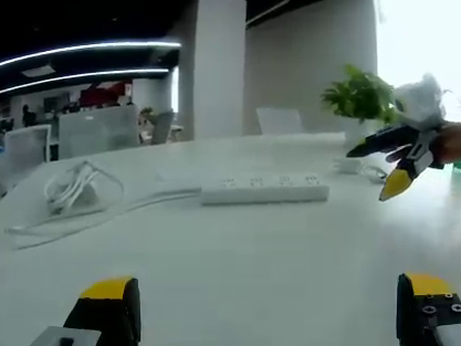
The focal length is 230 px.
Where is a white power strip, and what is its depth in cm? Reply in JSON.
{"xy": [264, 188], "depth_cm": 33.5}
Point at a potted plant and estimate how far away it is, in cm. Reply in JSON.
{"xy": [359, 98], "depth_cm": 83.8}
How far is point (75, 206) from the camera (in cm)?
26.3
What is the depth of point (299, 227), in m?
0.273
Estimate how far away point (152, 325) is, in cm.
11.9
